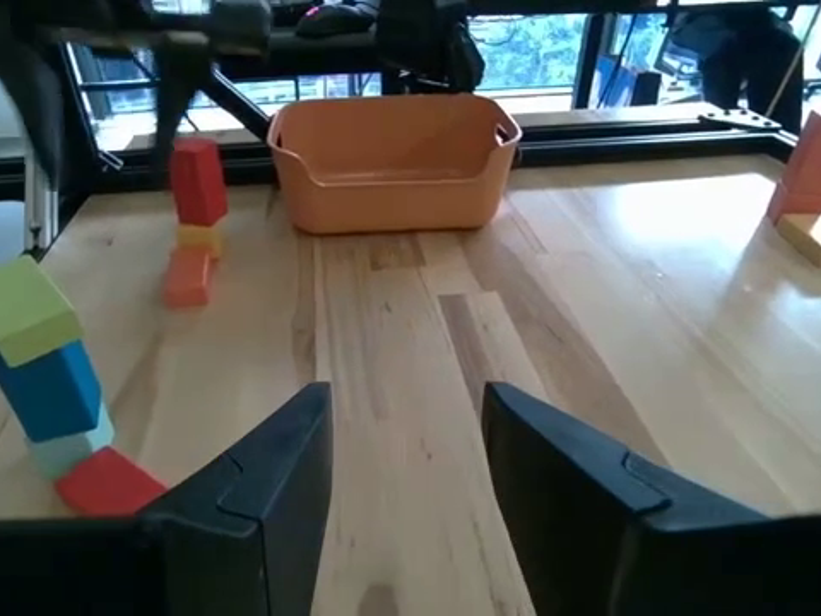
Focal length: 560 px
### Turn the picture a quarter turn counterclockwise: would the red block at (199, 185) be above or below the yellow-green block at (23, 308)?
above

### As the wrist camera sees it, which direction, right or left, takes the gripper away from contact with the yellow-green block at (23, 308)?
right

### Subtracting the camera distance of the red block at (199, 185) from that of the yellow-green block at (23, 308), is the result negative or positive?
negative

### From the camera's perspective, should a hand pushing the red block at (199, 185) sideways toward the gripper start on its left or right side?
left

